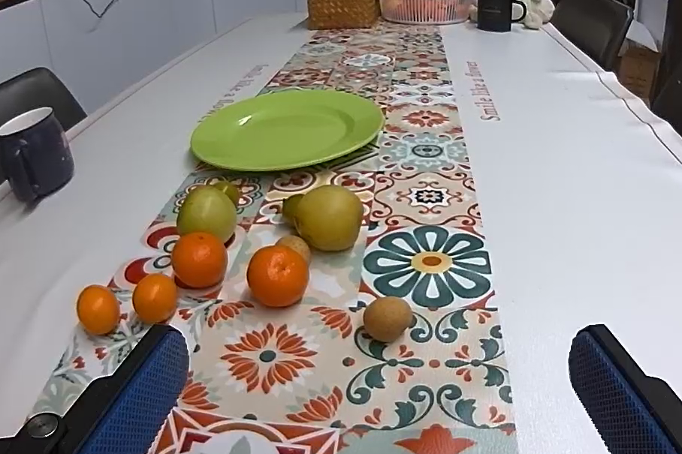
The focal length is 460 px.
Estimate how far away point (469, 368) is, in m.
0.246
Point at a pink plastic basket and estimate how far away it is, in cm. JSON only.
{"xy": [403, 3], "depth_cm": 106.3}
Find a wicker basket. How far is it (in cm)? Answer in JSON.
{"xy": [336, 3], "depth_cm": 103.3}
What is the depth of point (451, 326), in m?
0.275
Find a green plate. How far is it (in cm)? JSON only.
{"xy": [291, 128], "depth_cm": 53.5}
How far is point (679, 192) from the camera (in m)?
0.399
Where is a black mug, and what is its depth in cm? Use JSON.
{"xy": [32, 145], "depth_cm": 39.8}
